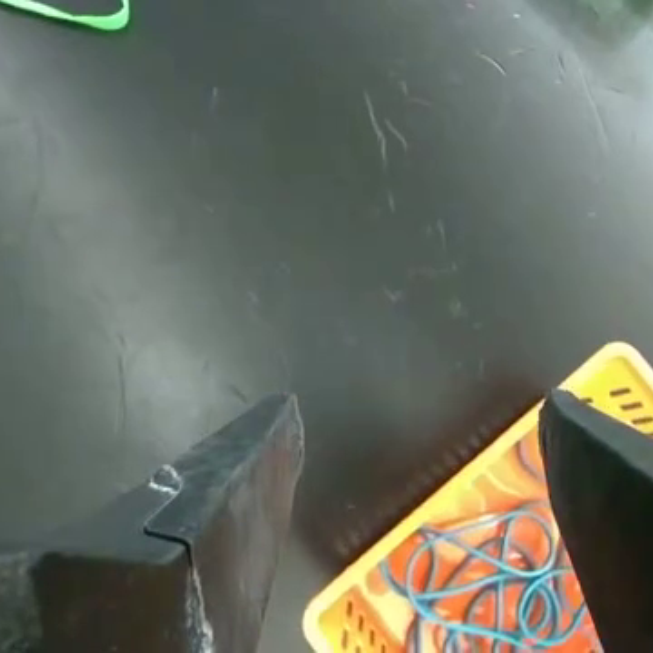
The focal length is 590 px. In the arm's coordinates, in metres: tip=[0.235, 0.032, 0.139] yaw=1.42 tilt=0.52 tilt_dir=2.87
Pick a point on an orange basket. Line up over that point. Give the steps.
Orange basket: pixel (487, 563)
Spot straight below the gripper: (376, 423)
Error right in the image ≈ 0.047 m
Error up in the image ≈ -0.060 m
Image right, in the arm's axes = (cos(yaw), sin(yaw)) = (cos(1.42), sin(1.42)) = (0.150, 0.989)
Image up, in the arm's axes = (-sin(yaw), cos(yaw)) = (-0.989, 0.150)
Move = error right · image right + error up · image up = 0.047 · (0.150, 0.989) + (-0.060) · (-0.989, 0.150) = (0.066, 0.037) m
Target = tip + move = (0.235, 0.032) + (0.066, 0.037) = (0.301, 0.069) m
Distance to move = √(0.066² + 0.037²) = 0.076 m
Lined up before moving (within 0.02 m)? 0.076 ≥ 0.02, so no
